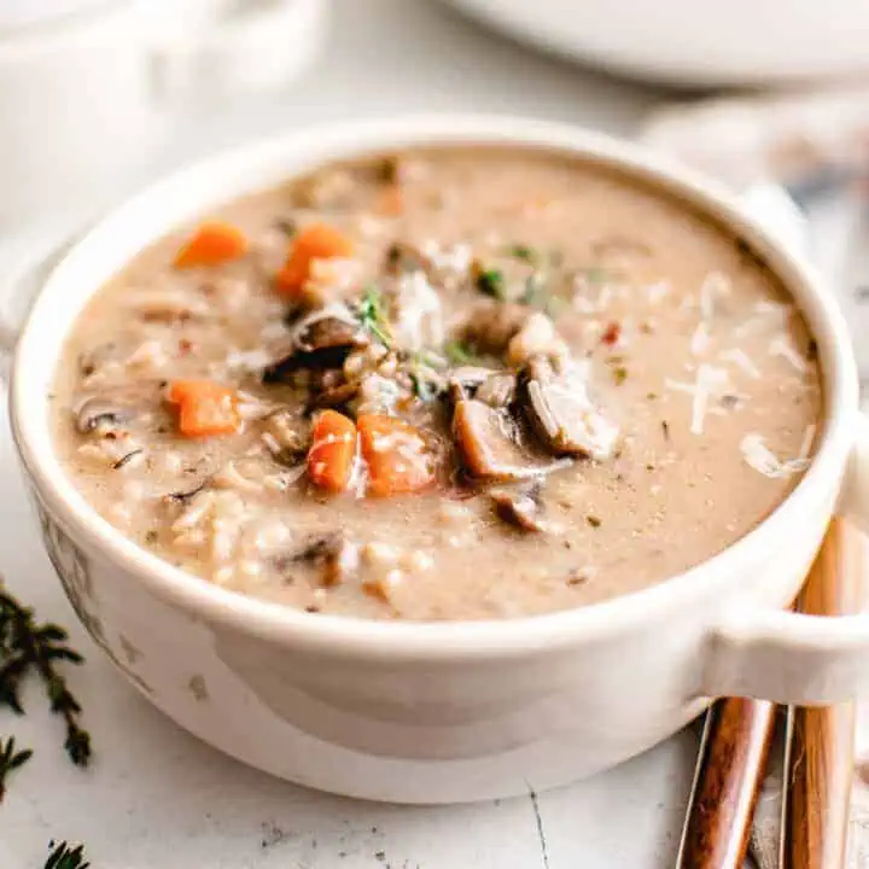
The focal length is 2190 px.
For a two-finger grasp, how wide is the sliced mushroom at pixel (x=495, y=444)?
1.1 cm
I'd like to know the width of the diced carrot at pixel (x=332, y=452).
0.7 cm
